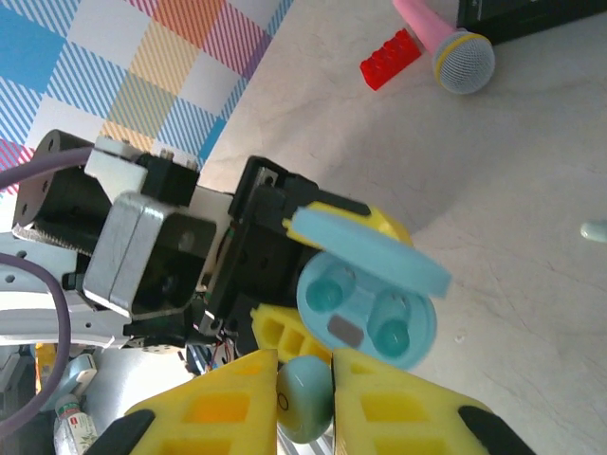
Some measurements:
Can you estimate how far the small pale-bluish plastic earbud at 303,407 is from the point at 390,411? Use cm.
2.1 cm
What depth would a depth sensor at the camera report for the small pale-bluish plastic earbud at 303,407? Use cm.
8.3 cm
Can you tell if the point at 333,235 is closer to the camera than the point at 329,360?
Yep
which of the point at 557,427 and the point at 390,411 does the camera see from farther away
The point at 557,427
